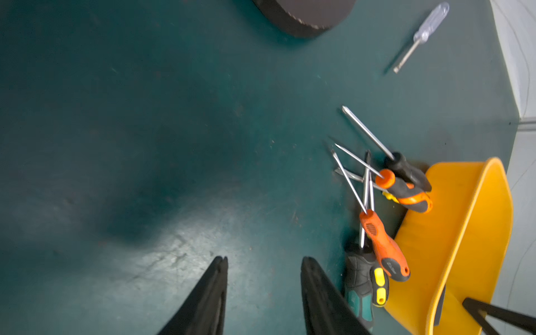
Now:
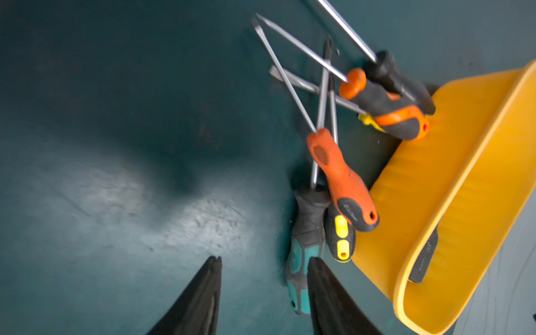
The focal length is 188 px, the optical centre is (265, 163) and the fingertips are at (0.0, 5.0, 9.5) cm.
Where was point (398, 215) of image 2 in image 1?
[419, 268]
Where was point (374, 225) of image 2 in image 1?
[407, 277]
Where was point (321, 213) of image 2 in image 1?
[369, 268]
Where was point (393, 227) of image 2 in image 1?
[417, 278]
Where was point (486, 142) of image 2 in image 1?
[470, 217]
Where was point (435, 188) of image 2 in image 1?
[441, 248]
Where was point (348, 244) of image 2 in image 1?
[385, 291]
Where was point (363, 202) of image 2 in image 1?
[401, 261]
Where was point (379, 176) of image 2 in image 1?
[397, 235]
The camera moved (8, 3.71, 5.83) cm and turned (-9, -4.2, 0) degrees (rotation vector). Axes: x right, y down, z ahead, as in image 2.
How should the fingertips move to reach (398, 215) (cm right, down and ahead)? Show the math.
Same point in image 1: (419, 268)
Lens distortion: small
Corrected for the turn = (419, 268) rotated by (9, 4.2, 0) degrees = (431, 237)
Disparity in x = 431 - 398 = 33 px
Pixels from centre = 431 - 265 = 166 px
Depth = (focal length * move right - pixels from centre * move ahead) / disparity = (188 * 8 - 166 * 5.83) / 33 = (1504 - 967.78) / 33 = 536.22 / 33 = 16.2 cm
Right of the camera ~ 11.6 cm
Down from the camera ~ 4.2 cm
From the fingertips = (right, down, depth) - fingertips = (11.6, 4.2, 16.2) - (0.0, 5.0, 9.5) = (11.6, -0.8, 6.7) cm
Between the fingers? no
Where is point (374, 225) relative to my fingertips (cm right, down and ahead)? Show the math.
Same point in image 1: (407, 277)
Lens distortion: small
Corrected for the turn = (407, 277) rotated by (9, 4.2, 0) degrees = (417, 245)
Disparity in x = 417 - 374 = 43 px
Pixels from centre = 417 - 265 = 152 px
Depth = (focal length * move right - pixels from centre * move ahead) / disparity = (188 * 8 - 152 * 5.83) / 43 = (1504 - 886.16) / 43 = 617.84 / 43 = 14.4 cm
Right of the camera ~ 8.4 cm
Down from the camera ~ 4.5 cm
From the fingertips = (right, down, depth) - fingertips = (8.4, 4.5, 14.4) - (0.0, 5.0, 9.5) = (8.4, -0.5, 4.9) cm
Between the fingers? no
